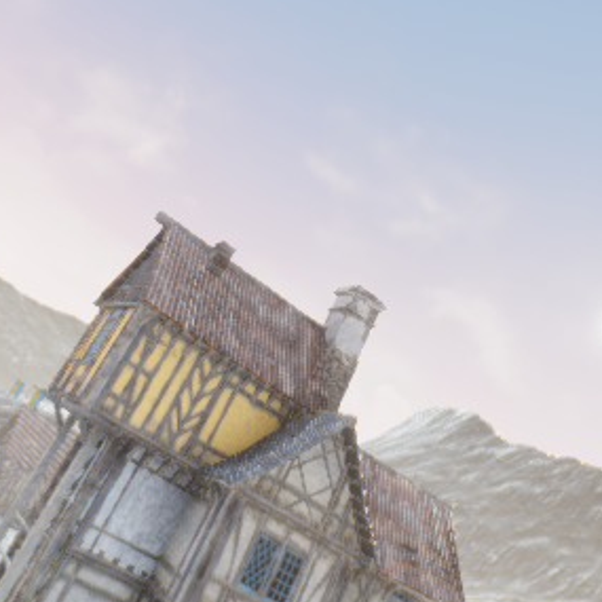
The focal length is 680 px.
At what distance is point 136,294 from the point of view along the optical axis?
2098 centimetres

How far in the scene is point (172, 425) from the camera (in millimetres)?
19823

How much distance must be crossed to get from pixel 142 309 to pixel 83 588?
708cm

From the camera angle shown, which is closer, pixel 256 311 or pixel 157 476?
pixel 157 476

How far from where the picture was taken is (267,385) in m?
20.9

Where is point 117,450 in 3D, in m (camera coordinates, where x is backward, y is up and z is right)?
(-19.86, -3.90, -5.02)

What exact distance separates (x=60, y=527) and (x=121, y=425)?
2945 mm

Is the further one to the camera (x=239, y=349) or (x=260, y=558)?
(x=239, y=349)

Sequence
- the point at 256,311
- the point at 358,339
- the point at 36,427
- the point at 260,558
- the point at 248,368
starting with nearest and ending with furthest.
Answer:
the point at 260,558 → the point at 248,368 → the point at 256,311 → the point at 358,339 → the point at 36,427

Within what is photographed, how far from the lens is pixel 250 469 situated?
61.7ft

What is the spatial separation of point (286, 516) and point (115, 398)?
5547 millimetres

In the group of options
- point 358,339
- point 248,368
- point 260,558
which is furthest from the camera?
point 358,339

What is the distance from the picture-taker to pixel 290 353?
74.6 feet

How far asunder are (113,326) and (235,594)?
772 cm

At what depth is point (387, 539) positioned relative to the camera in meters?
22.9

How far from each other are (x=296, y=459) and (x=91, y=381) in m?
5.96

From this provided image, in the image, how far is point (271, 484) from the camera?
19481 mm

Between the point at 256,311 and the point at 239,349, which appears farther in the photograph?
the point at 256,311

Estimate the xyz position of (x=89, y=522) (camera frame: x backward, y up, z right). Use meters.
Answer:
(-19.30, -5.55, -5.49)

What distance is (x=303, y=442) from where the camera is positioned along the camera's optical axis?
64.6ft

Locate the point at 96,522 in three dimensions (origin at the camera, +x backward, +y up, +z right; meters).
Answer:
(-19.42, -5.59, -5.36)

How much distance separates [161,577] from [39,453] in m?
31.0

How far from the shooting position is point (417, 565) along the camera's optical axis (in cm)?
2306
